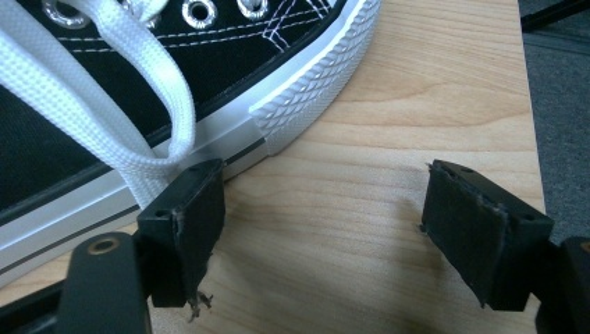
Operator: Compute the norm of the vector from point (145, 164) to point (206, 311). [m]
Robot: roughly 0.053 metres
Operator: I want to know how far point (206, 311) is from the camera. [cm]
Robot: roughly 9.4 centimetres
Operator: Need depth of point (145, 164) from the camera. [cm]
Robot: roughly 6.8 centimetres
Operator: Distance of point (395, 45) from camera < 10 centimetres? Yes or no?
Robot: no
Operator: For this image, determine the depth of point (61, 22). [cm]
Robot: roughly 7.5 centimetres
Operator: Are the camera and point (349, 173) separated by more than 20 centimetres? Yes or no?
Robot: no
